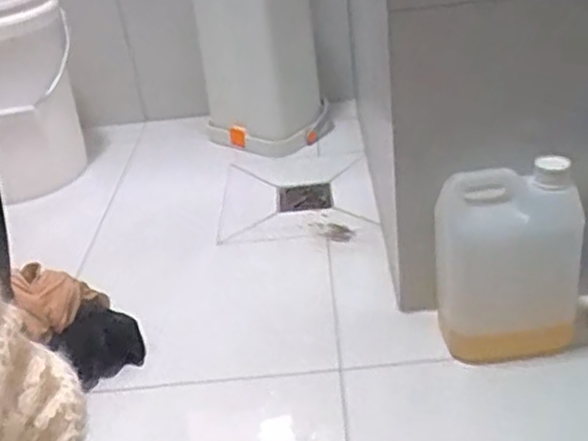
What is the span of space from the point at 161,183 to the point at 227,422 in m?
0.604

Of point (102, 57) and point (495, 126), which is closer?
point (495, 126)

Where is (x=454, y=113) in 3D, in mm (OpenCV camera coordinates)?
(278, -185, 1190)

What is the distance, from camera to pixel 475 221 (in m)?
0.780

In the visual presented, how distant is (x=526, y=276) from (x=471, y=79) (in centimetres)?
42.5

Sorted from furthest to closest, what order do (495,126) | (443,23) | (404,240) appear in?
(495,126), (404,240), (443,23)

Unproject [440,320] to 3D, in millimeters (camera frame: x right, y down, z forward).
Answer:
(185, 127, 866)

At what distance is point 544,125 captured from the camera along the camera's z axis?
1093mm

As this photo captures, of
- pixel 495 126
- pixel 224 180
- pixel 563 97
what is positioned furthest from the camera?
pixel 224 180

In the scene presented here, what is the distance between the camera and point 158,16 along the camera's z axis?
4.509 ft

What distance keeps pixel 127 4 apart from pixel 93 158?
32.8cm

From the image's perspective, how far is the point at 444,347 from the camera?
836 mm

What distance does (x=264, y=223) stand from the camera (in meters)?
1.201

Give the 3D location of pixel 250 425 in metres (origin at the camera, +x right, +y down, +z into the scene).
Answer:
(-0.058, 0.273, 0.913)

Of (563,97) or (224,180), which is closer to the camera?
(563,97)

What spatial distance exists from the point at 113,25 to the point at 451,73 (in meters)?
0.734

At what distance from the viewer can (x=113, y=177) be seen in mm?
1428

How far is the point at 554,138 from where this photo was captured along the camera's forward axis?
1.118 m

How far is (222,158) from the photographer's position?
1.381 m

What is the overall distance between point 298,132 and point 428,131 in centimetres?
24.4

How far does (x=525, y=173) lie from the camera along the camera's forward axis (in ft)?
2.505

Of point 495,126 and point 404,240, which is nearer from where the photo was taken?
point 404,240

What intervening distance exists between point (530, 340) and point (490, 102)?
1.515 feet
